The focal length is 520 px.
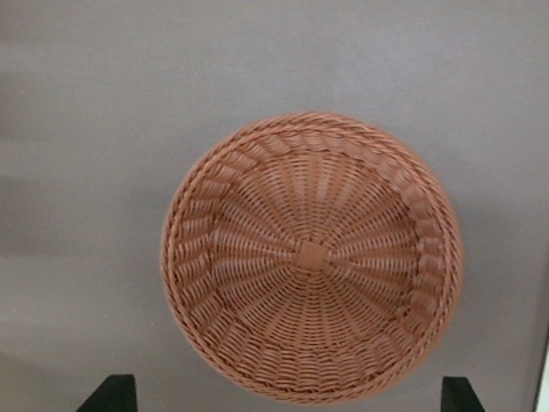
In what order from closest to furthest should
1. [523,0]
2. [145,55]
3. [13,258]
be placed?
[523,0] → [145,55] → [13,258]

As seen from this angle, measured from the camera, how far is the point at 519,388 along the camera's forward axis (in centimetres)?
54.3

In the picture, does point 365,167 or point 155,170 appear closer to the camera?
point 365,167

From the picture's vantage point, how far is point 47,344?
0.616 metres

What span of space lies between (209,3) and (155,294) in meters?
0.313

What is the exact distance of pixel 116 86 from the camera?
0.557 metres

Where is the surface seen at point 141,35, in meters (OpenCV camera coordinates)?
(-0.133, -0.173, 0.545)

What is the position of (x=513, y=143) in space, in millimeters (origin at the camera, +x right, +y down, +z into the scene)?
(244, -64, 505)

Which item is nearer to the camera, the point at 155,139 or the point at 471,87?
the point at 471,87

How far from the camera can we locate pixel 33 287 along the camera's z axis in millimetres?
607

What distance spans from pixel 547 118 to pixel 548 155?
3.8 cm

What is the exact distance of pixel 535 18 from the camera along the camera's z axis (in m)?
0.485

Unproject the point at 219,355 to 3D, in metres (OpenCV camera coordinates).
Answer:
(-0.055, 0.153, 0.534)

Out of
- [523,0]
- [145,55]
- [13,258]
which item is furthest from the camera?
[13,258]

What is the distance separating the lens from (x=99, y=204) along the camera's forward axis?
580 millimetres

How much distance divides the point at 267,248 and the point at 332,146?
128mm

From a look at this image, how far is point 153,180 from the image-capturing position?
0.567 m

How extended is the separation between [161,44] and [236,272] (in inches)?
9.70

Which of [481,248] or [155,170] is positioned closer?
[481,248]

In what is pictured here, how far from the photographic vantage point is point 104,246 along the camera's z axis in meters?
0.587

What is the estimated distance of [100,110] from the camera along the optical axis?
56.4 centimetres

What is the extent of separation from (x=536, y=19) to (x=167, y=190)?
41.4cm

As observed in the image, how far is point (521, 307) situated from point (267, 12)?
0.407 meters
